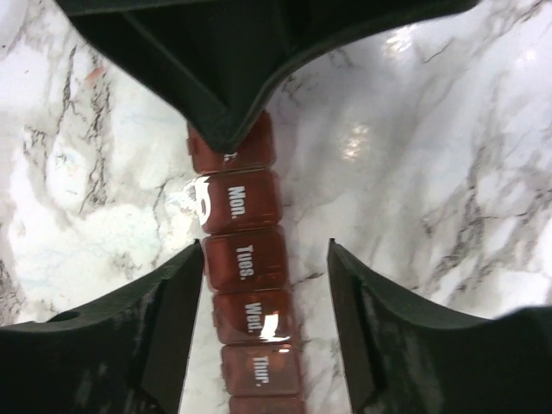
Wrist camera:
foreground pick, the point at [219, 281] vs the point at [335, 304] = point at [335, 304]
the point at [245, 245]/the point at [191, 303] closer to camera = point at [191, 303]
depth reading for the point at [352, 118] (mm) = 171
